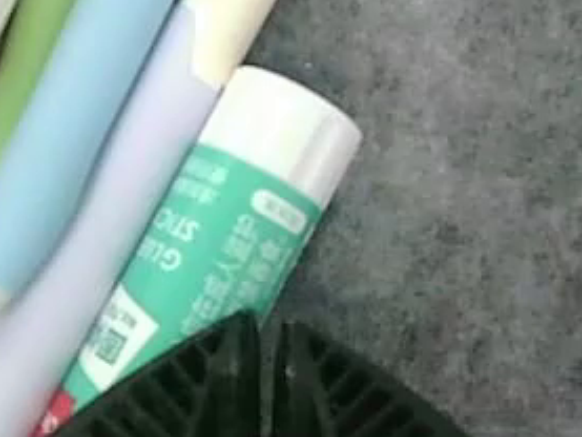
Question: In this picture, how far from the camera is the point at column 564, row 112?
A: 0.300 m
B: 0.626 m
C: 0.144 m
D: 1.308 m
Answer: C

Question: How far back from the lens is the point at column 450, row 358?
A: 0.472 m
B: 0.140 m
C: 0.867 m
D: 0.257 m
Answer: B

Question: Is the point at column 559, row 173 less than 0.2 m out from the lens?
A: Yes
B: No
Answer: A

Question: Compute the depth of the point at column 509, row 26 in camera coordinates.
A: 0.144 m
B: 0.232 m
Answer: A

